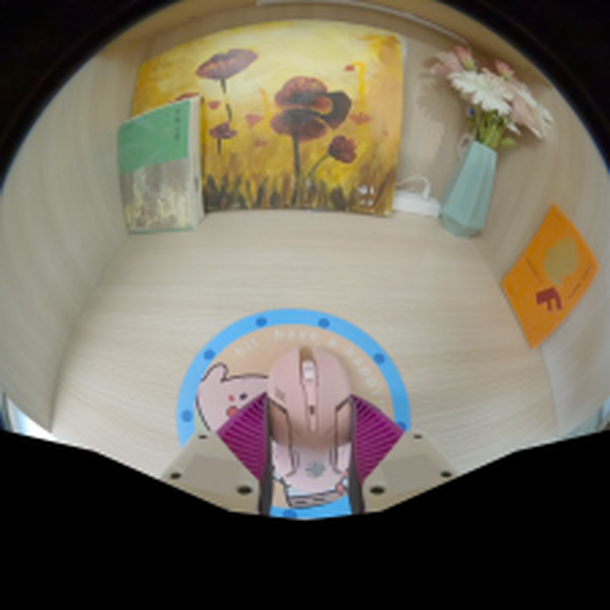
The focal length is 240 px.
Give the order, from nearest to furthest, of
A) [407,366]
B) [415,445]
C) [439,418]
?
[415,445] → [439,418] → [407,366]

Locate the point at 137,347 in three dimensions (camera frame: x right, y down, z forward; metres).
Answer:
(-0.193, 0.050, 0.221)

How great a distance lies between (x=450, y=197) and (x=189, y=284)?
17.63 inches

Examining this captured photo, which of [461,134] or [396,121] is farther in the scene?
[461,134]

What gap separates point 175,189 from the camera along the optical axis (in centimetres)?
31.7

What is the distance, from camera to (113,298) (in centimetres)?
26.4

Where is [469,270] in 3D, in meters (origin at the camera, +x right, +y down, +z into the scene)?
(0.272, -0.055, 0.323)

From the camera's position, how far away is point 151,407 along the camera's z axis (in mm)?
180

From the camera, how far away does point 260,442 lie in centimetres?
9.6

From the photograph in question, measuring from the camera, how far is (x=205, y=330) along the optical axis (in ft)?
0.787

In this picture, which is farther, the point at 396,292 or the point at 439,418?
the point at 396,292

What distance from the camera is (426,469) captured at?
0.066 metres

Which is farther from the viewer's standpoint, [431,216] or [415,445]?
[431,216]

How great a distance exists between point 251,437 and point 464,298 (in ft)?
1.051

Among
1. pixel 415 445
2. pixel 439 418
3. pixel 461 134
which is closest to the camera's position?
pixel 415 445

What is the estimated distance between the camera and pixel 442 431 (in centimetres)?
17.5

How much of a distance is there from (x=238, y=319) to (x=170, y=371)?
94 millimetres

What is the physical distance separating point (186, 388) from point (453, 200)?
48.4cm

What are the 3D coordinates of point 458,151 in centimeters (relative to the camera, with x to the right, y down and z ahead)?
(33.6, -33.5, 35.0)

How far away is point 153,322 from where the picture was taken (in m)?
0.243

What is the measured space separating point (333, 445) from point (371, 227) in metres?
0.337

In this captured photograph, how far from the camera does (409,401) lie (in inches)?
7.75

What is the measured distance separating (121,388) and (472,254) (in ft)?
1.853
